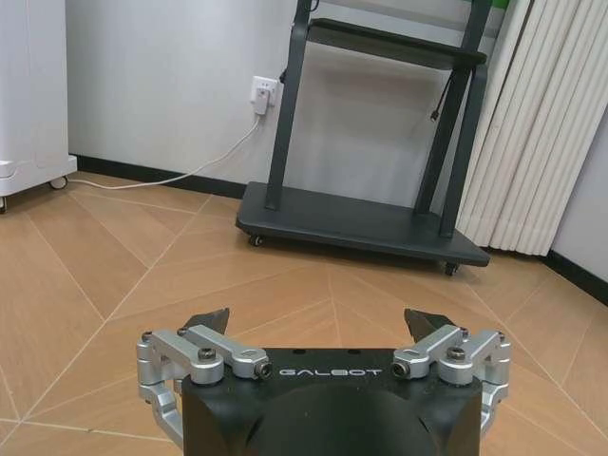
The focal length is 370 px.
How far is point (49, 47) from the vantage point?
36.63 inches

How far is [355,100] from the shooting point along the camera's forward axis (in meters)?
1.283

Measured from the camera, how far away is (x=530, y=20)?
1.077 metres

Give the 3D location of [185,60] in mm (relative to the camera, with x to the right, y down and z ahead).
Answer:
(-379, -570, 1238)

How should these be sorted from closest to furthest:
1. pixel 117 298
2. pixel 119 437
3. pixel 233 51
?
pixel 119 437 < pixel 117 298 < pixel 233 51

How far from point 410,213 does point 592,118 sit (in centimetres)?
62.5

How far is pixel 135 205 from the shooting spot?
1.131 m

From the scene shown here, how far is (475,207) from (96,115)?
1.343 meters

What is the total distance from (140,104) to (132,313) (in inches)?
35.69

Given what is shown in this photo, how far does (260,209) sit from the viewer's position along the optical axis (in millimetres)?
1045

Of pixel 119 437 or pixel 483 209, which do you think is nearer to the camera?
pixel 119 437

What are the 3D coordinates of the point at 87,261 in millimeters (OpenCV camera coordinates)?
(-443, 65, 777)

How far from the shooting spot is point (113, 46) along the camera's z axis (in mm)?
1220

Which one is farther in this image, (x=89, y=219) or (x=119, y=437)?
(x=89, y=219)

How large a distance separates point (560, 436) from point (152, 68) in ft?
4.626

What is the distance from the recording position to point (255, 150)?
1.340 m

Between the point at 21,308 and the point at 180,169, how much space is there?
0.838 metres

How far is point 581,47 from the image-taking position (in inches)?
43.32

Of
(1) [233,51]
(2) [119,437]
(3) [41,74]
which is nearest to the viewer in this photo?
(2) [119,437]

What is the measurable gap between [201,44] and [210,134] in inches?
11.46

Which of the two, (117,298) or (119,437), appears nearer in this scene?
(119,437)

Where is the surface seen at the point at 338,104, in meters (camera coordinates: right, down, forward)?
(0.136, -0.438, 1.286)

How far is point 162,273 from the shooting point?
787mm
